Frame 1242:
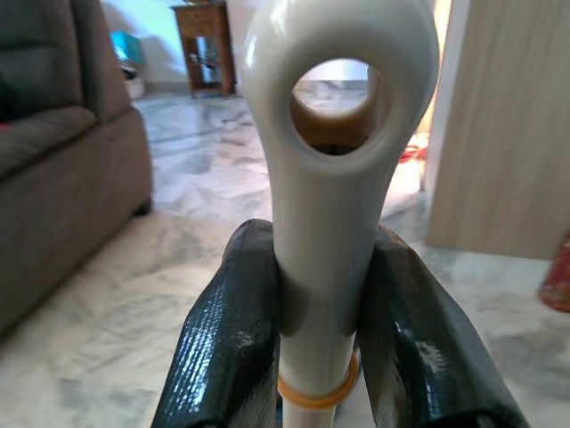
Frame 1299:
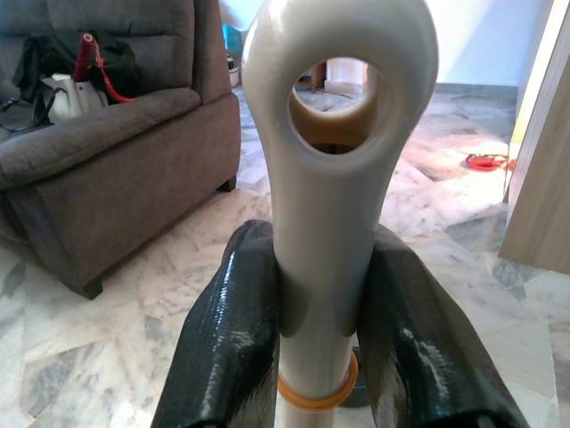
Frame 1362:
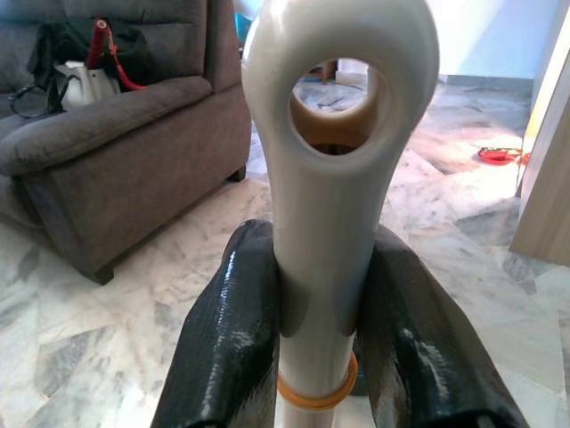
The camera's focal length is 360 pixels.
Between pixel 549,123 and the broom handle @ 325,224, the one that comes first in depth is the broom handle @ 325,224.
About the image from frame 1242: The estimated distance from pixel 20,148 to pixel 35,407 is 0.63 m.
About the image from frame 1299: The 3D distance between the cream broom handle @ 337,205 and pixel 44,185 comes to 1.04 m.
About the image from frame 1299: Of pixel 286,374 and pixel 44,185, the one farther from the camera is pixel 44,185.
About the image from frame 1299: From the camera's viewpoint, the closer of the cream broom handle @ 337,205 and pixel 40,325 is the cream broom handle @ 337,205.
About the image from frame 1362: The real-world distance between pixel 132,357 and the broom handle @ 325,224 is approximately 1.06 m.
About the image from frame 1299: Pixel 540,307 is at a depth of 1.03 m.
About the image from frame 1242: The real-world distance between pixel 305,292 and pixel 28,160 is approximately 1.11 m.
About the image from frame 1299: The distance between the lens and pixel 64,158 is 0.91 m.
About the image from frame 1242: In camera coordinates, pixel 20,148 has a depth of 0.92 m.
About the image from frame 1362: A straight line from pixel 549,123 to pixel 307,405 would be 1.29 m long.
